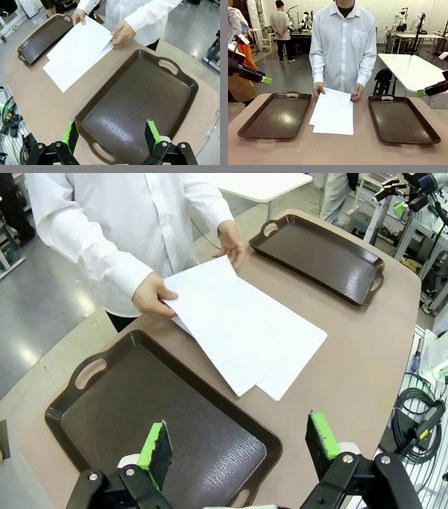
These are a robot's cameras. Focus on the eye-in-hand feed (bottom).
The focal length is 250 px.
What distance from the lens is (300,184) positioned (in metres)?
1.087

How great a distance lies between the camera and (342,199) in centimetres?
211.9

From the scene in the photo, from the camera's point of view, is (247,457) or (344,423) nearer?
(247,457)

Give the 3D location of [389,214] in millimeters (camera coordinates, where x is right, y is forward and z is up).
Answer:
(2471, 2844, 1939)

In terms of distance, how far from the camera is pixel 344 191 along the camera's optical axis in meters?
2.028

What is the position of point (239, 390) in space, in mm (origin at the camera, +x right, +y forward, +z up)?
(29, 484, -90)

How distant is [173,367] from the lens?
49.4 cm

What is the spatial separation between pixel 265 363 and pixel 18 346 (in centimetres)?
185.9

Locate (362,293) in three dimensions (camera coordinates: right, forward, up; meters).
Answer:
(0.399, 0.643, 0.146)

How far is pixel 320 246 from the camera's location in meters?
0.753

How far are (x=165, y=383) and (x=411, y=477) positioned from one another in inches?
27.63

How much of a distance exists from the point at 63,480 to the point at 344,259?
0.948 metres

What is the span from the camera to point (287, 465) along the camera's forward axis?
1.338 feet

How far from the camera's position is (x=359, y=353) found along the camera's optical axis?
54.3 cm

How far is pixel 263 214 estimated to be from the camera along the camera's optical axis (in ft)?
7.832

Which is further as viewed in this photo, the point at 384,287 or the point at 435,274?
the point at 435,274

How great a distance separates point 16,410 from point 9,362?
41.7 cm

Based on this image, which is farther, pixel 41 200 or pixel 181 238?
pixel 181 238

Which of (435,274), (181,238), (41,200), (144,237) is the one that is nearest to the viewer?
(41,200)

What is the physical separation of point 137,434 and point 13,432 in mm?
1398

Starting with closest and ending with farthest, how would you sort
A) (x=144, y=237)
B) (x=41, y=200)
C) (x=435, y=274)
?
(x=41, y=200) → (x=144, y=237) → (x=435, y=274)

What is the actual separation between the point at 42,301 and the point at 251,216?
6.952ft

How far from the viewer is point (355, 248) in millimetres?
743
